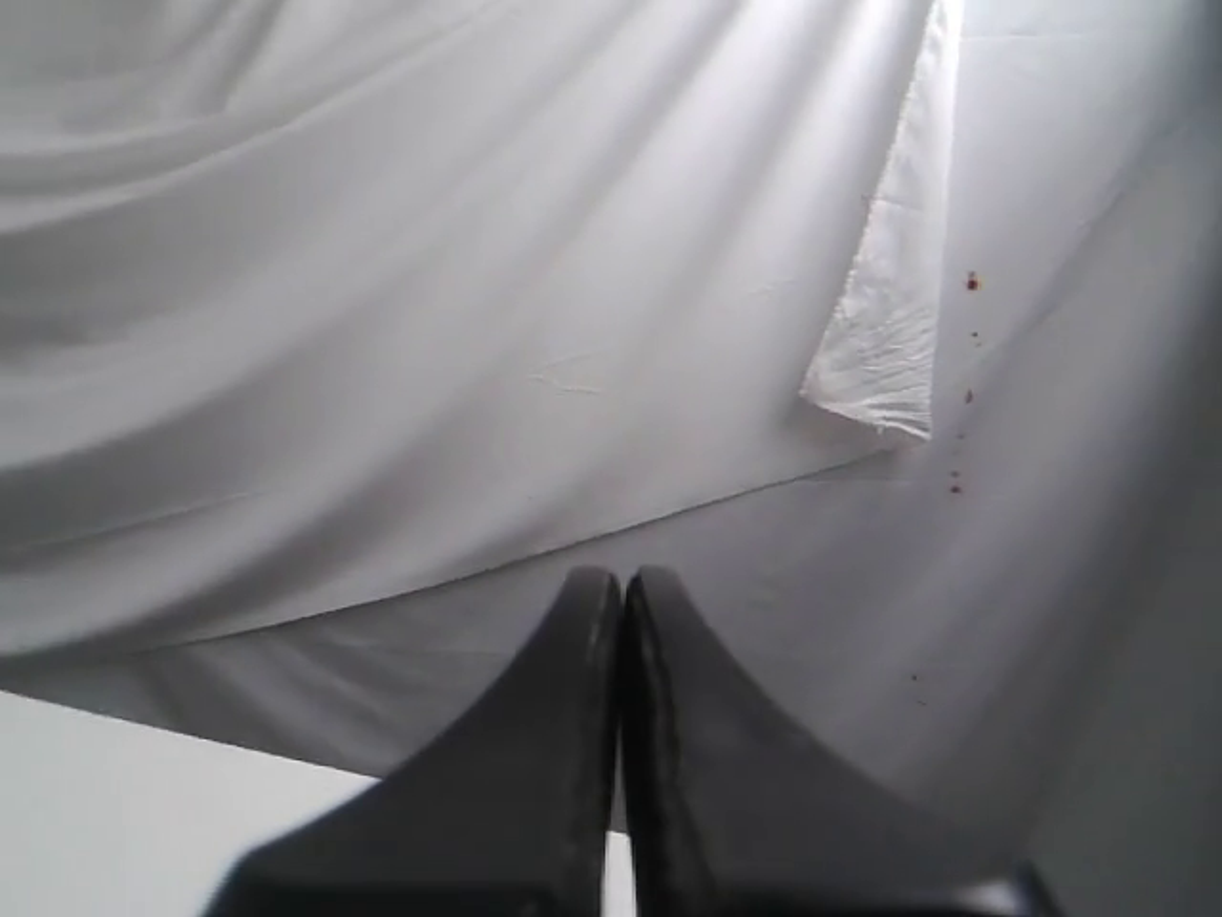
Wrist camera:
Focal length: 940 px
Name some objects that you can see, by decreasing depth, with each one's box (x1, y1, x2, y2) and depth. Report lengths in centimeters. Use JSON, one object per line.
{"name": "white fabric sheet", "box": [0, 0, 959, 657], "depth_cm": 122.2}
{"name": "white fabric sheet", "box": [4, 0, 1222, 917], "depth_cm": 118.4}

